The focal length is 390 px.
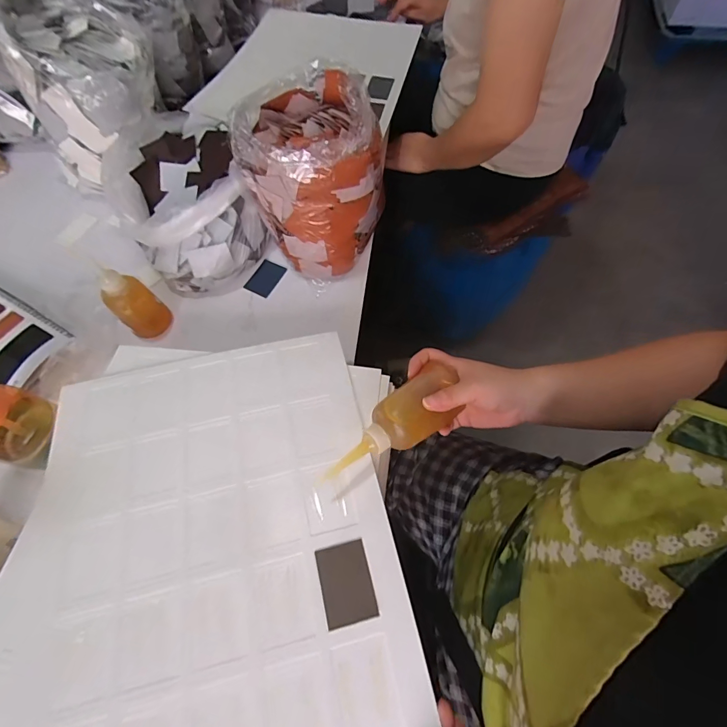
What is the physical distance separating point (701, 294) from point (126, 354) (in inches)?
73.53

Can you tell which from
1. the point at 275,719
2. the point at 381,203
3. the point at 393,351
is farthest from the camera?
the point at 393,351

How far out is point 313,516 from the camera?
405 millimetres

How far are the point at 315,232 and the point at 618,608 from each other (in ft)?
1.741

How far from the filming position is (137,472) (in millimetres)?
431

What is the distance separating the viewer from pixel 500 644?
31.5 cm

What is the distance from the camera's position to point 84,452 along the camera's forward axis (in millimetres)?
450

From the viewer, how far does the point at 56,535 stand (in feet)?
1.328

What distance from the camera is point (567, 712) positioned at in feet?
0.658

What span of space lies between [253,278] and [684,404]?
1.977ft

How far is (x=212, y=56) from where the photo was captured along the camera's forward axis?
0.867 m

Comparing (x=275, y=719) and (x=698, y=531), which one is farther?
(x=275, y=719)

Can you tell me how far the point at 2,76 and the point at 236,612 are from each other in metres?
0.973

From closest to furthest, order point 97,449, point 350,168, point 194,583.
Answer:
point 194,583, point 97,449, point 350,168

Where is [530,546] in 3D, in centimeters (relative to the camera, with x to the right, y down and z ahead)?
(12.0, 13.1, 28.3)

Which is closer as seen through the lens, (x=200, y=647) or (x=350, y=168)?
(x=200, y=647)

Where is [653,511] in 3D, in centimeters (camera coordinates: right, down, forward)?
(16.1, 8.2, 21.8)

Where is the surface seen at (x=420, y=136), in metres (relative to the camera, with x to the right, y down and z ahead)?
(0.117, -0.464, 0.804)

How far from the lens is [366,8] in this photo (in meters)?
0.997

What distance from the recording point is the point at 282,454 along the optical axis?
43.5cm

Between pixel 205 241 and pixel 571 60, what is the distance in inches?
25.34

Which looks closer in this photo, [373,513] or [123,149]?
[373,513]

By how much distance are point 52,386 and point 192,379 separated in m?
0.230
